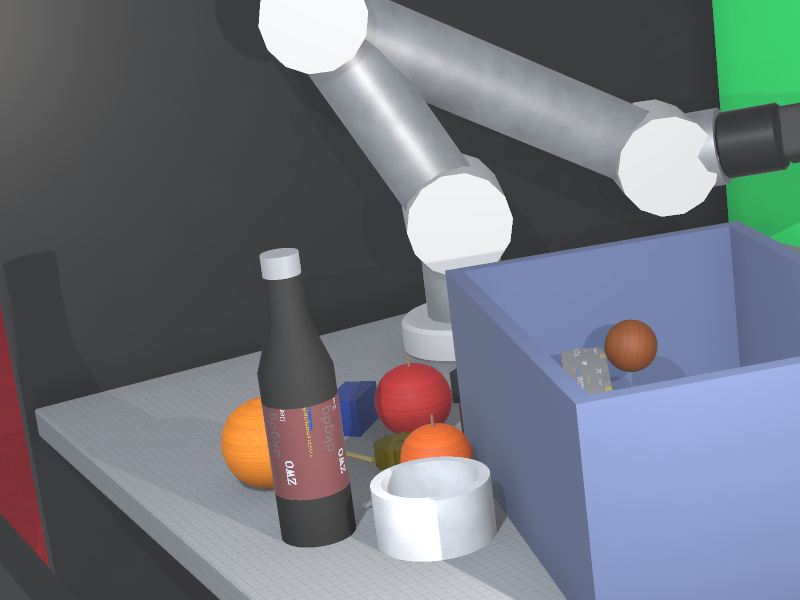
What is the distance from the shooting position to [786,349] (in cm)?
145.2

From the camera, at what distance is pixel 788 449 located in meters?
1.183

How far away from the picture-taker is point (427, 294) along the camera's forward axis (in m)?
1.854

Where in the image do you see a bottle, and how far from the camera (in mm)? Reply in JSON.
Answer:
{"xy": [301, 414], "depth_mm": 1380}

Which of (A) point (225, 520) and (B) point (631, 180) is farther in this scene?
(B) point (631, 180)

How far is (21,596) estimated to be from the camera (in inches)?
37.75

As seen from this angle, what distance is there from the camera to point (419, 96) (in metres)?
1.797

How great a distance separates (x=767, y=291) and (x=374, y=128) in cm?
47.4

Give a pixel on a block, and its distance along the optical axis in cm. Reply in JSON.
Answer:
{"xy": [357, 407], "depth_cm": 163.7}

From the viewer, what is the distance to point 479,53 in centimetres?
181.0

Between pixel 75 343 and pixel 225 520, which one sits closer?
pixel 225 520

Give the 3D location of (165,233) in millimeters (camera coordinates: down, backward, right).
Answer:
(-69, -1871, -243)

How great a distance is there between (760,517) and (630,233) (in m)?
0.971

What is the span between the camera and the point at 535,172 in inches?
81.10

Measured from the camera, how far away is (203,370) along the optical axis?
1.902 meters

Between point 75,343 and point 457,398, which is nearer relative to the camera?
point 457,398

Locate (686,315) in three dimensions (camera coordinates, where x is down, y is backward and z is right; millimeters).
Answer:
(13, -1546, 246)

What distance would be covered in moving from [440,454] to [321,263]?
539 millimetres

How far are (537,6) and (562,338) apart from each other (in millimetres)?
611
